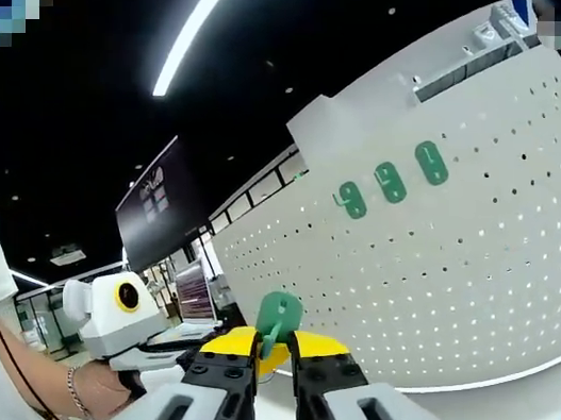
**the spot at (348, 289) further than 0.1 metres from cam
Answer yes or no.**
Yes

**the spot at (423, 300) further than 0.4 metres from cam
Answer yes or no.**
No

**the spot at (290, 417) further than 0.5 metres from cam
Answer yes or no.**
No

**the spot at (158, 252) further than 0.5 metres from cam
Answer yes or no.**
Yes

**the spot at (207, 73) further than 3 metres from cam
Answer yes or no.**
No

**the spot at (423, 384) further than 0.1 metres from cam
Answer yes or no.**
Yes

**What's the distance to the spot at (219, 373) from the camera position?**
~0.059 metres

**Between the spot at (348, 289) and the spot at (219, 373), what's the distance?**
~0.257 metres

